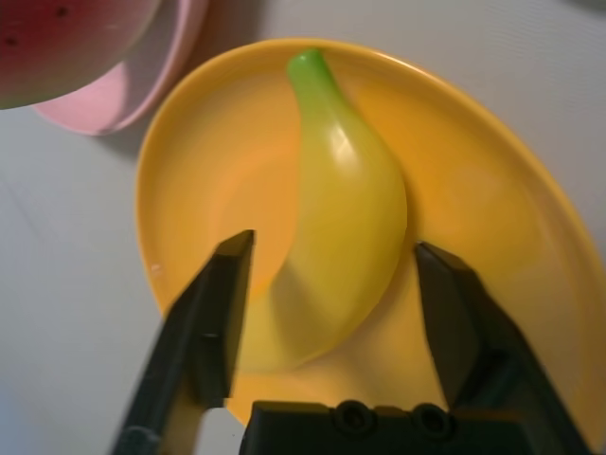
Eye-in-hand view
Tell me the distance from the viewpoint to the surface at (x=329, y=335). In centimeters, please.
It's 12.7 cm away.
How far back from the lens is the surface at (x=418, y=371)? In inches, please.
About 5.9 in from the camera.
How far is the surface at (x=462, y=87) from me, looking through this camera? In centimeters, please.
Roughly 10.6 cm from the viewpoint.
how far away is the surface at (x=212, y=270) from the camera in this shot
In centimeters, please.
Around 9.5 cm.
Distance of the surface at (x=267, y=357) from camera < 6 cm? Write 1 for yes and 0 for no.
0
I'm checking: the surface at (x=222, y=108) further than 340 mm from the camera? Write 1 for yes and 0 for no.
0
